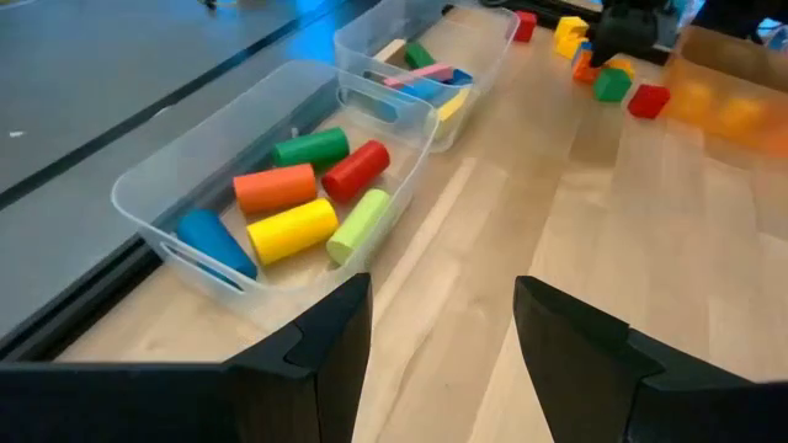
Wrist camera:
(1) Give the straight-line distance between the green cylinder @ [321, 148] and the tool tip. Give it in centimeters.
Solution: That's about 25.7 centimeters.
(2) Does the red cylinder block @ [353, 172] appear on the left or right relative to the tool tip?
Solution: Looks like left.
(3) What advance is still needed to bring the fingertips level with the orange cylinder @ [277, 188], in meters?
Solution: I'd say 0.205 meters.
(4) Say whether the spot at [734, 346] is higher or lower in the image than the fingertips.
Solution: In the image, the spot at [734, 346] appears lower than the fingertips.
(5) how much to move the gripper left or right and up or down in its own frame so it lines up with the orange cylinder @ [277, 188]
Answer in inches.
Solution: Move 4.1 inches to the left and 0.9 inches down.
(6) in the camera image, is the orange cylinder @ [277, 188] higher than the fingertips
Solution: Yes.
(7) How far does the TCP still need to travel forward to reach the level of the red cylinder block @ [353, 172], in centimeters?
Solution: About 22.4 centimeters, forward only.
